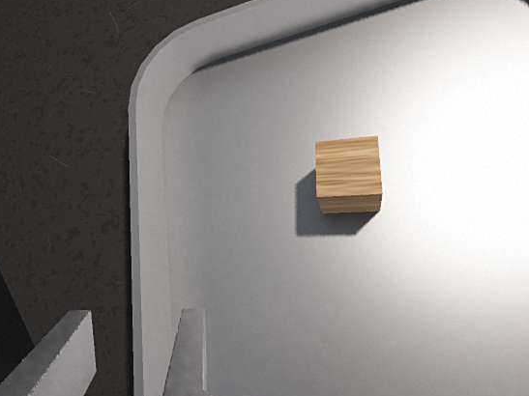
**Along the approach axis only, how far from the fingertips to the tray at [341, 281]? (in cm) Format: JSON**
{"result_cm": 7.3}

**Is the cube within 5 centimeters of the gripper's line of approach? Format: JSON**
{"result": false}

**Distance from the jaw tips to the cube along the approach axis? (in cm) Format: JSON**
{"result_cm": 6.8}

